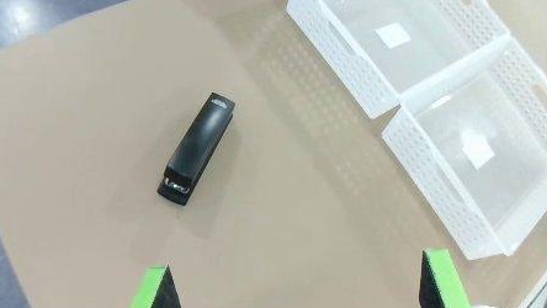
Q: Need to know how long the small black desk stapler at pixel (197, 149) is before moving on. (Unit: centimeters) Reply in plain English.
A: I'd say 12.0 centimetres.
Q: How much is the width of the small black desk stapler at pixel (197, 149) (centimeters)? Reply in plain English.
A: Looks like 3.2 centimetres.
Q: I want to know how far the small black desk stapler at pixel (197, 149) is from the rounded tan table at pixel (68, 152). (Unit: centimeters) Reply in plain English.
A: 14.2 centimetres
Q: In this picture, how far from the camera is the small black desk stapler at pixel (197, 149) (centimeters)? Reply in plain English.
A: That's 41.9 centimetres.
